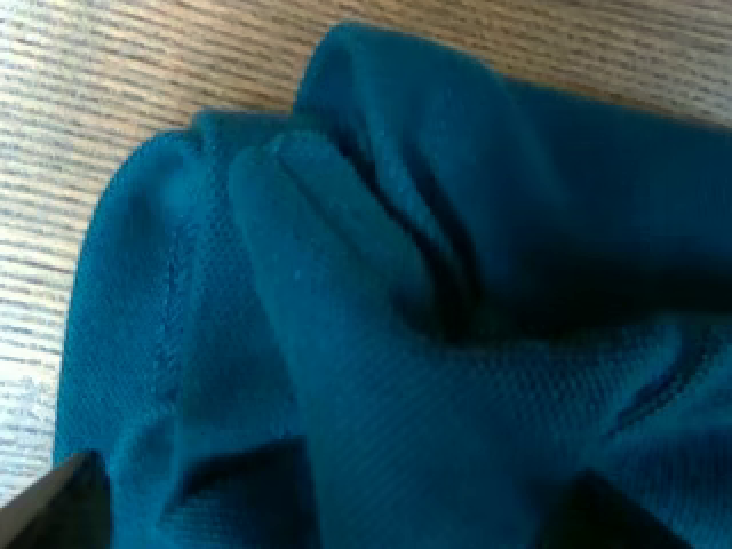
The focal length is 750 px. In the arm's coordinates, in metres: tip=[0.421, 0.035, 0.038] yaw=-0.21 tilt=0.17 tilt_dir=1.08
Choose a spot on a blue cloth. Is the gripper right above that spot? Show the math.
Blue cloth: at (458, 284)
Spot straight below the gripper: (319, 437)
Offset right in the image ≈ 0.023 m
Offset up in the image ≈ 0.015 m
Image right, in the arm's axes = (cos(yaw), sin(yaw)) = (cos(-0.21), sin(-0.21)) = (0.978, -0.208)
Image up, in the arm's axes = (-sin(yaw), cos(yaw)) = (0.208, 0.978)
Move = offset right · image right + offset up · image up = 0.023 · (0.978, -0.208) + 0.015 · (0.208, 0.978) = (0.026, 0.010) m
New position = tip + move = (0.421, 0.035) + (0.026, 0.010) = (0.447, 0.045) m
Length of the move = √(0.026² + 0.010²) = 0.028 m
Lined up (within 0.02 m)? 0.028 ≥ 0.02, so no
